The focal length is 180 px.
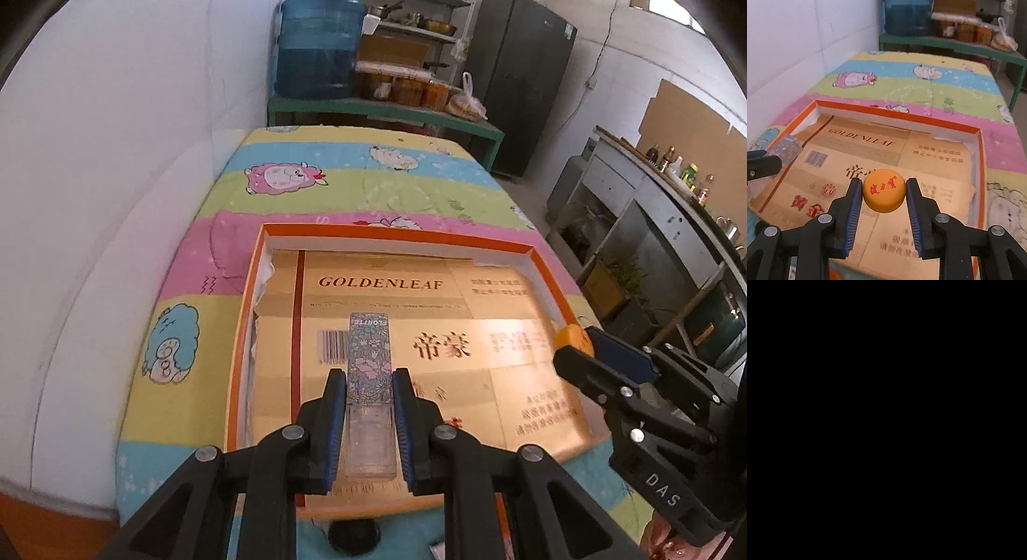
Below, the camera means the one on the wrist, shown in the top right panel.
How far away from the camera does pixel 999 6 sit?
1306 mm

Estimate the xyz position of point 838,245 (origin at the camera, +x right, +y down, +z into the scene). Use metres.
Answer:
(-0.019, 0.042, 0.062)

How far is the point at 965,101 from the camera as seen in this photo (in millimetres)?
376

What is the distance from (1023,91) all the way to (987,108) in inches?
70.45

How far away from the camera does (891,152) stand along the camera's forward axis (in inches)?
10.43

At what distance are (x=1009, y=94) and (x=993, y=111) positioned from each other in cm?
152.1

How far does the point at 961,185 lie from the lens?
21.8 centimetres

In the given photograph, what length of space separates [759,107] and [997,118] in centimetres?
49.6

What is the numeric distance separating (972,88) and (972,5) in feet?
2.35

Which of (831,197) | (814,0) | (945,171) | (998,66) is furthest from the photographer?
(998,66)

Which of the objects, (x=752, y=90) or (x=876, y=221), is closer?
(x=876, y=221)

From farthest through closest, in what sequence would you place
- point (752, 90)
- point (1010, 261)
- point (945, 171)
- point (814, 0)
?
1. point (814, 0)
2. point (752, 90)
3. point (945, 171)
4. point (1010, 261)

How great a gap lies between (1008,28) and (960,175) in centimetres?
205.3

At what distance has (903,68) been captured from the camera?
0.52 metres

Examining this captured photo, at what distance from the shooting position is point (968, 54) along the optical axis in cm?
134.9

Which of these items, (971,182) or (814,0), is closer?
(971,182)

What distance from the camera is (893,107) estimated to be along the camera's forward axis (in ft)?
1.17

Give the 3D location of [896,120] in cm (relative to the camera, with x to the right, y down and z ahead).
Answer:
(1.6, -3.2, 29.9)

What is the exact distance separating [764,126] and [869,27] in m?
0.66

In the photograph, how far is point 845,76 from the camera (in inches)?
19.22

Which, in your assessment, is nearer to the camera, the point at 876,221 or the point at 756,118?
the point at 876,221

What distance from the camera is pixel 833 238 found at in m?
0.07

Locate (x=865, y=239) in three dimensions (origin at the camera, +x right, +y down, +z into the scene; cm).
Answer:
(-2.4, 10.8, 17.6)
